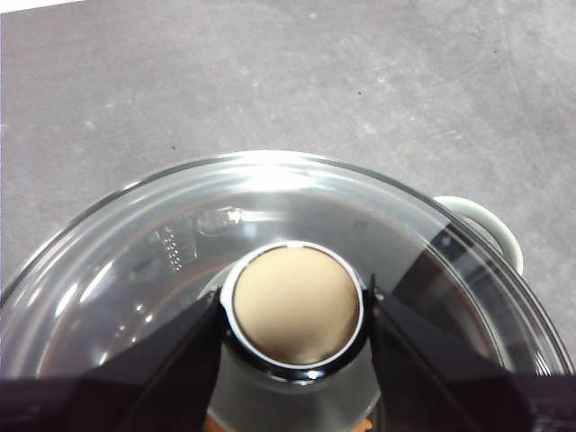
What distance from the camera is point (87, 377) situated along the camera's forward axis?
0.07 m

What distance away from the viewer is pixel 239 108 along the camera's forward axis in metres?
0.45

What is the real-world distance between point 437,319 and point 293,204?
0.10m

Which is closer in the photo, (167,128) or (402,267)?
(402,267)

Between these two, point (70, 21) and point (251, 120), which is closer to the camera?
point (251, 120)

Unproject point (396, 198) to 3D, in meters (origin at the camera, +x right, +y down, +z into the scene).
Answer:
(0.056, -0.010, 0.227)

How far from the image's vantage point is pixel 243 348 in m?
0.11

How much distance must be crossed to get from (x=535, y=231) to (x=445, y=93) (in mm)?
201

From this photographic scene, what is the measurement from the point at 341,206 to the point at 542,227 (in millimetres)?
281

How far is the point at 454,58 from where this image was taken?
54.1 centimetres

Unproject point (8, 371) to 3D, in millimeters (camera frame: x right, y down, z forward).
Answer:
(-114, 62, 163)

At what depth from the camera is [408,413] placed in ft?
0.30

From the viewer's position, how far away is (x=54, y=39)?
0.48 metres

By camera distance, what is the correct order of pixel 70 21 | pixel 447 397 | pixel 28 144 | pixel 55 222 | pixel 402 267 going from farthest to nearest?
1. pixel 70 21
2. pixel 28 144
3. pixel 55 222
4. pixel 402 267
5. pixel 447 397

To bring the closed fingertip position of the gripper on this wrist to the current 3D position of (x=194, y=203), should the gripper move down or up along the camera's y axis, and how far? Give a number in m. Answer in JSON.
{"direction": "up", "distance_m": 0.033}

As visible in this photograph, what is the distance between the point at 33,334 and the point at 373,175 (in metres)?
0.18

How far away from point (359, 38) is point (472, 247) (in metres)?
0.41

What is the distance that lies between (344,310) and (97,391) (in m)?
0.07

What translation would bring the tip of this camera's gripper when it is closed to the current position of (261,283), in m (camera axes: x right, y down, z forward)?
(-0.010, -0.008, -0.014)

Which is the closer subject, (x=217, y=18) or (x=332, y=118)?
(x=332, y=118)

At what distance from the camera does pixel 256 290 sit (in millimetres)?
117

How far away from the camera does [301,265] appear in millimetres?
123

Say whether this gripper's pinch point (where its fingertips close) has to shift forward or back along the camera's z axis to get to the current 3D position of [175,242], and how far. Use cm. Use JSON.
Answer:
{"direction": "forward", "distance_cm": 7.4}

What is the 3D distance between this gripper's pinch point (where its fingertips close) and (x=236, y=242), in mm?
90

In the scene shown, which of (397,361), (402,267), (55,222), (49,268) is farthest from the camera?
(55,222)

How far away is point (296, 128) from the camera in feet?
1.45

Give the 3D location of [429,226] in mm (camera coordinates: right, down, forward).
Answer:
(77, 6, 234)
